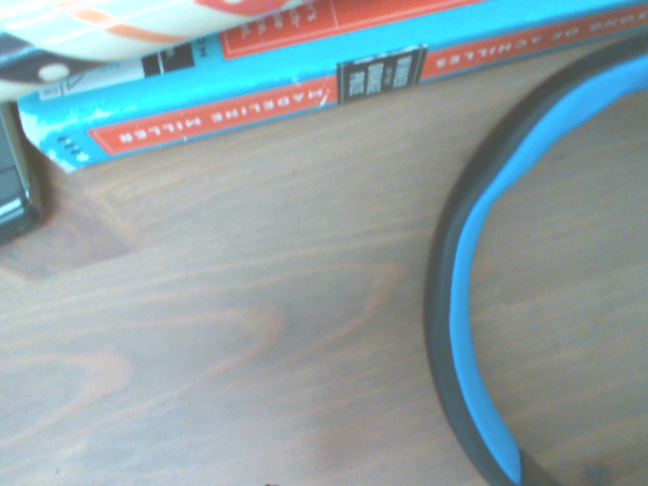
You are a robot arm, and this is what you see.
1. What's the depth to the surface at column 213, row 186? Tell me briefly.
18.7 cm from the camera.
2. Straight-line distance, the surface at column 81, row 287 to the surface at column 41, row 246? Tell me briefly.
roughly 1.7 cm
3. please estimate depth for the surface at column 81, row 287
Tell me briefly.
That's 18.5 cm.
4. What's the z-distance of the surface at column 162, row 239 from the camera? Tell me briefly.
The camera is 18.6 cm from the surface at column 162, row 239.
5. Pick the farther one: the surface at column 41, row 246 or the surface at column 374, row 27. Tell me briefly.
The surface at column 41, row 246 is the more distant one.
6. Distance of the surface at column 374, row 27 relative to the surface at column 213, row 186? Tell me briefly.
~6.7 cm
